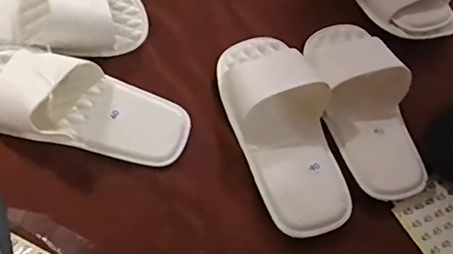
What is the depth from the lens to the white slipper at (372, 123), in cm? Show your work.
Opposite edges: (343, 24), (395, 200)
Physical span parallel to the image plane ≈ 19.6 cm
Apparent span = √((395 − 343)² + (200 − 24)²) = 184 px
Focal length ≈ 480 px
Distance from the camera = focal length × physical span / apparent span = 480 × 19.6 / 184 = 51.1 cm
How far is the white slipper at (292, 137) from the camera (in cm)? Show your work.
Opposite edges: (251, 38), (332, 230)
Physical span parallel to the image plane ≈ 21.7 cm
Apparent span = √((332 − 251)² + (230 − 38)²) = 208 px
Distance from the camera = focal length × physical span / apparent span = 480 × 21.7 / 208 = 50.1 cm
